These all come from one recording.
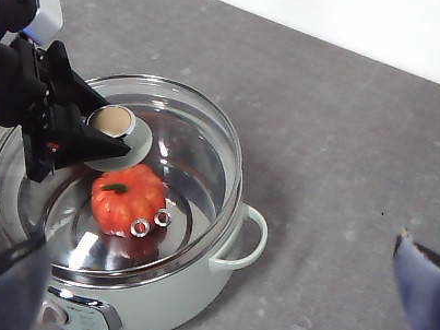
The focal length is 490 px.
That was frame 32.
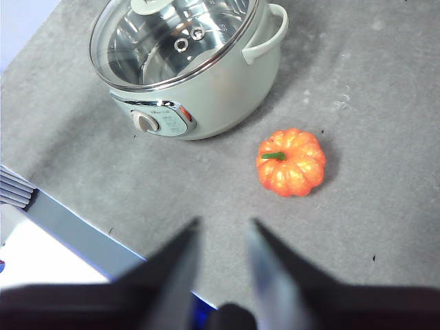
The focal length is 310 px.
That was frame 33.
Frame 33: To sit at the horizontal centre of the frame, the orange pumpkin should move left.
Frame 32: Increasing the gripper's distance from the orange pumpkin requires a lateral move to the right.
